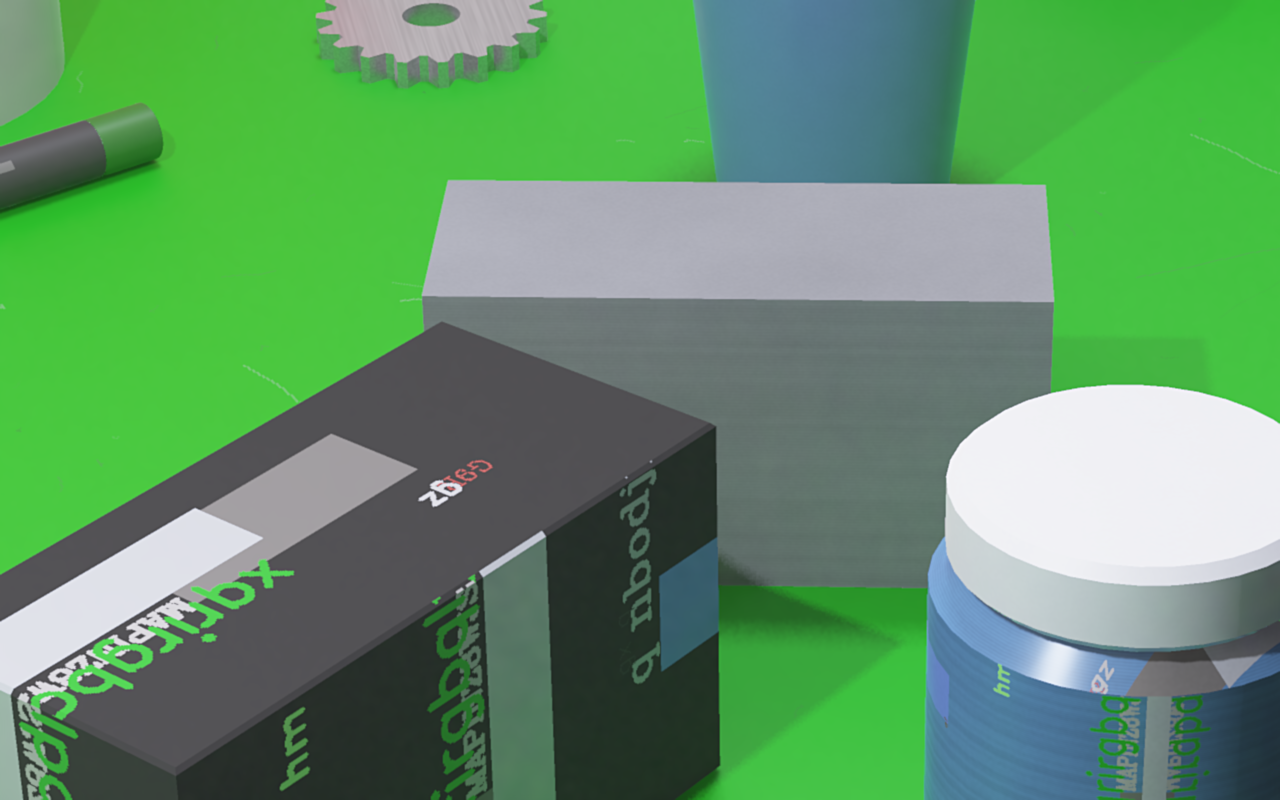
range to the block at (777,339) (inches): 29.3
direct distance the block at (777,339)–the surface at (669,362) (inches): 0.8
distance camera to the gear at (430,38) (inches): 38.9
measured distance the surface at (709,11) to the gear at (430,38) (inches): 5.1
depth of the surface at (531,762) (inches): 26.2
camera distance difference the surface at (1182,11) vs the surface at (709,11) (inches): 5.2
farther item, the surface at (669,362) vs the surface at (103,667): surface at (669,362)
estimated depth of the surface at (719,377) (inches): 29.4
